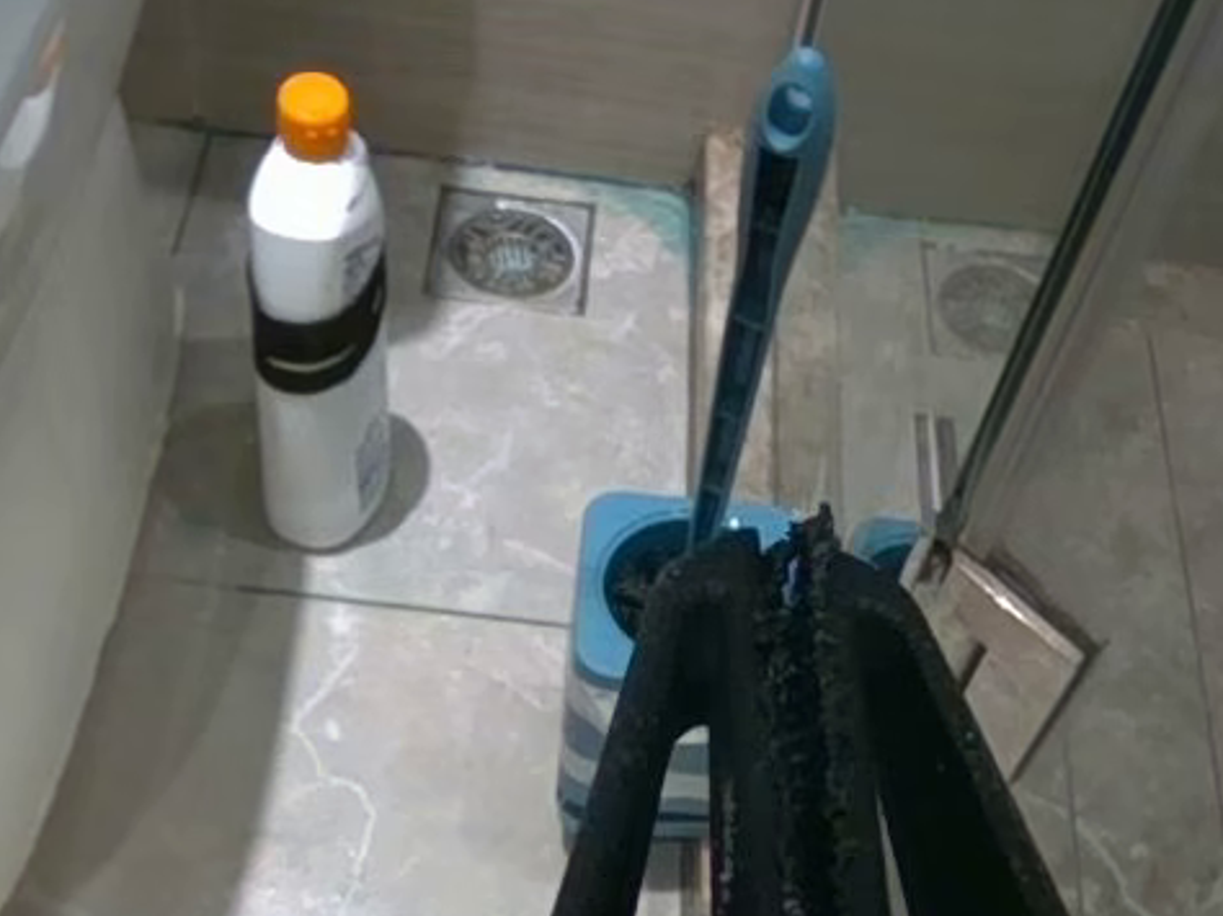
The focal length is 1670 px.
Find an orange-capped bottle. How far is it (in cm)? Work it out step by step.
Position in the image: (321, 316)
Endpoints: (252, 312), (386, 309)
Size in the image = √((386 - 252)² + (312 - 309)²) = 134 px
Physical size ≈ 6.0 cm
Depth = focal length · physical size / size in the image = 1670 · 6.0 / 134 = 74.8 cm
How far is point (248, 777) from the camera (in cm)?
77.1
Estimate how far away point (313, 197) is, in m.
0.66
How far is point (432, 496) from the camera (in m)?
0.87
